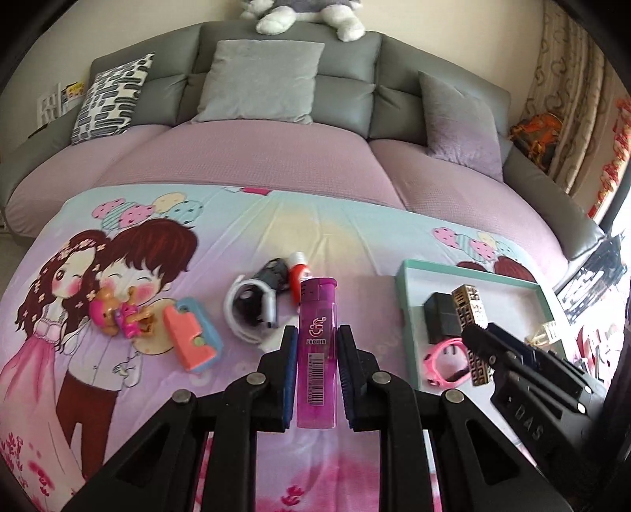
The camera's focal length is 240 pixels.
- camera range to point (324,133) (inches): 25.7
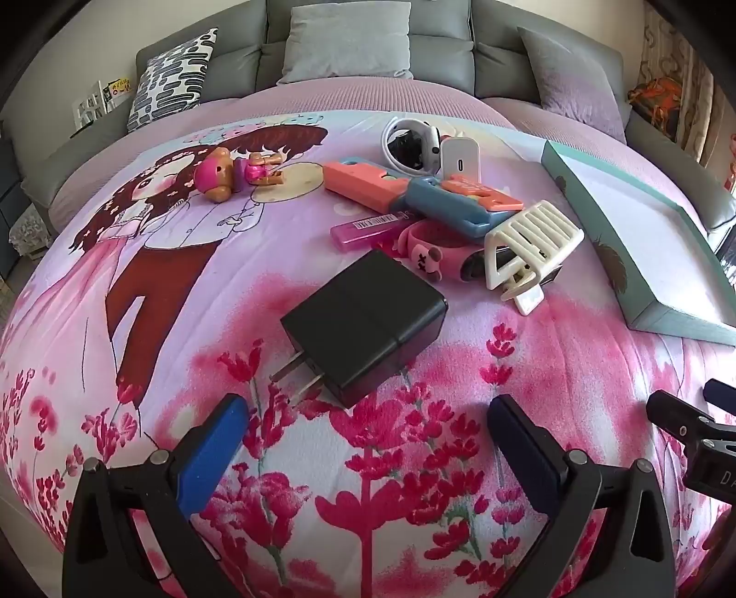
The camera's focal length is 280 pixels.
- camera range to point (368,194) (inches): 6.7
